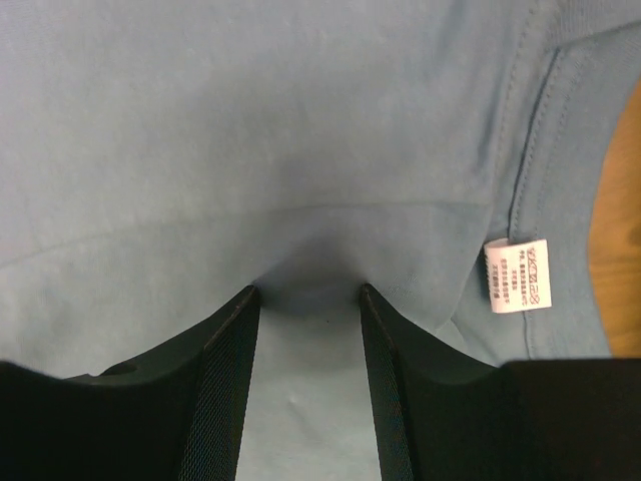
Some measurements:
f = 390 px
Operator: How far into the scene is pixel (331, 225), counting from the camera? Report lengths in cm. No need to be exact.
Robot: 14cm
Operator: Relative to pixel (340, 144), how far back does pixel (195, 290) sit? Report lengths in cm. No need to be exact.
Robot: 2cm
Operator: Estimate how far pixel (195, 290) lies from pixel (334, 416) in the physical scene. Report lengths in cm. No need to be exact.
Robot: 8cm
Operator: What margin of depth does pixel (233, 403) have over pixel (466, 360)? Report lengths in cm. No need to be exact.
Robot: 3cm
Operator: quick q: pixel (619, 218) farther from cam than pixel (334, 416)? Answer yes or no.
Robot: No
